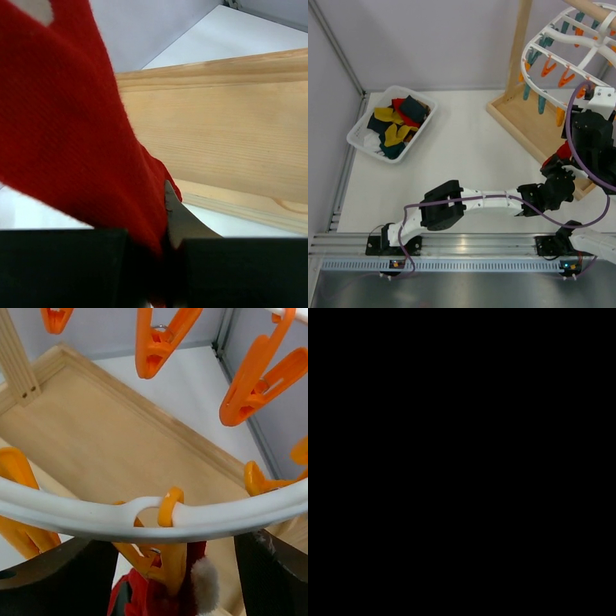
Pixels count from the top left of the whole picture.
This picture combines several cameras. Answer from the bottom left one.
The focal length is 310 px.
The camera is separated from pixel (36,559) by 9cm.
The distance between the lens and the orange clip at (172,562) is 11cm.
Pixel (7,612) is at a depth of 5cm.
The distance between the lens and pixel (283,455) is 60cm.
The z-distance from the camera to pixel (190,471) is 57cm.
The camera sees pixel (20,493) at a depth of 9cm.
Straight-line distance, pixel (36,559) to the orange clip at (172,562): 5cm.
